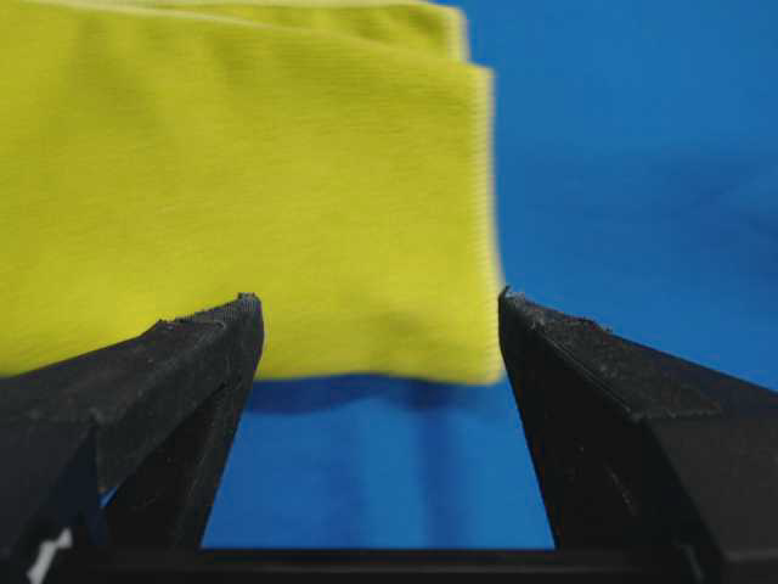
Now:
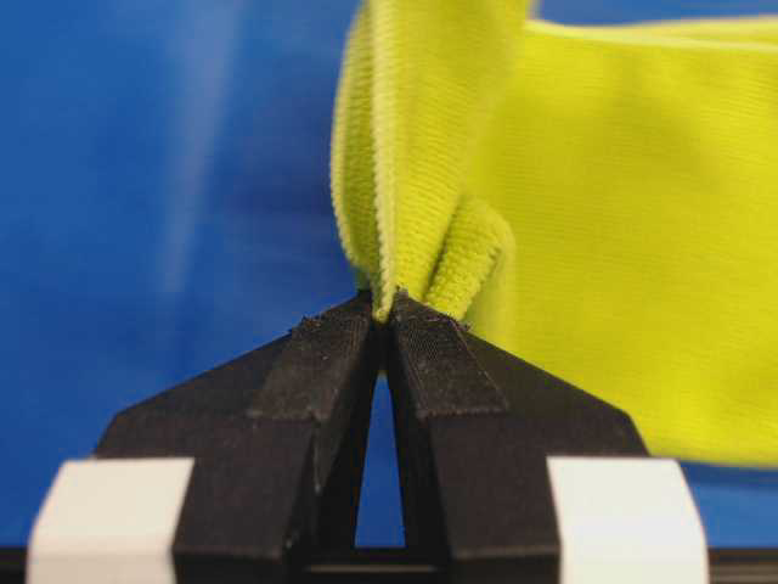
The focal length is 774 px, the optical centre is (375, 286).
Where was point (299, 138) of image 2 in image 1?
out of view
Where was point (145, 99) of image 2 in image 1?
out of view
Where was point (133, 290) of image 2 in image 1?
out of view
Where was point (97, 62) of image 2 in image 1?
out of view
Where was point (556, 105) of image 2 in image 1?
out of view
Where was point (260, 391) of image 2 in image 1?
on the gripper
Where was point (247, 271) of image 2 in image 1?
out of view
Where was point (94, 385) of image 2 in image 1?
out of view
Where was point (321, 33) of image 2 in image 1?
out of view
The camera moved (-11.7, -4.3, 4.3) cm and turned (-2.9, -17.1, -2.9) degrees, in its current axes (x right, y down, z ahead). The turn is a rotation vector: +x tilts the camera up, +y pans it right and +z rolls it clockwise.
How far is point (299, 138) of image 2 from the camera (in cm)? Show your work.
Same point in image 1: out of view, so can't triangulate
Estimated depth ≈ 26.8 cm
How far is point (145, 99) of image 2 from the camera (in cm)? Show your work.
Same point in image 1: out of view, so can't triangulate
Estimated depth ≈ 28.2 cm
